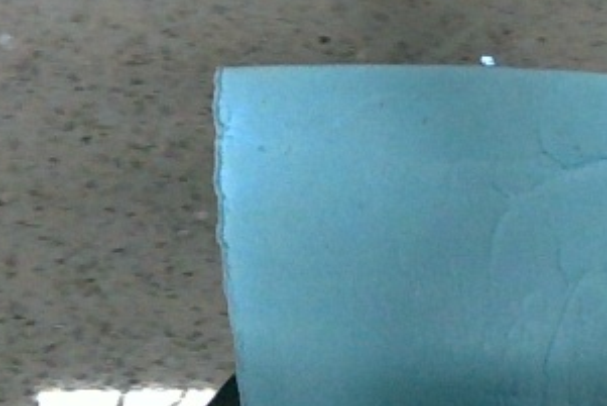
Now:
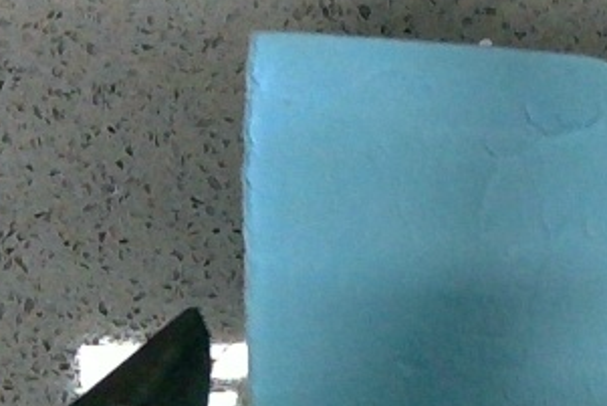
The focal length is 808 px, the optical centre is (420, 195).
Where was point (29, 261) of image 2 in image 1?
[109, 290]
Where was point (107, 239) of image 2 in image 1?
[176, 272]
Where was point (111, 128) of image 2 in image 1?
[183, 178]
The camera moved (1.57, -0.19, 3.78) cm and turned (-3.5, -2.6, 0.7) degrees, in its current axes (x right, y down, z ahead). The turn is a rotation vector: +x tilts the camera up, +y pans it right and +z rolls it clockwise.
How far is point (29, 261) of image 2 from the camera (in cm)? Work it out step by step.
Match in image 1: (109, 290)
Lens distortion: small
With the camera's turn undone = (109, 290) rotated by (3.5, 2.6, -0.7) degrees = (153, 243)
Disparity in x = 153 - 29 = 124 px
Pixels from centre = 153 - 420 = -267 px
Depth = (focal length · move right - pixels from centre · move ahead) / disparity = (808 · 1.57 - (-267) · 3.78) / 124 = (1268.56 - (-1009.26)) / 124 = 2277.82 / 124 = 18.4 cm
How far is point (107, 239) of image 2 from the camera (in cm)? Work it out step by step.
Match in image 1: (176, 272)
Lens distortion: small
With the camera's turn undone = (176, 272) rotated by (3.5, 2.6, -0.7) degrees = (217, 224)
Disparity in x = 217 - 107 = 110 px
Pixels from centre = 217 - 420 = -203 px
Depth = (focal length · move right - pixels from centre · move ahead) / disparity = (808 · 1.57 - (-203) · 3.78) / 110 = (1268.56 - (-767.34)) / 110 = 2035.9 / 110 = 18.5 cm
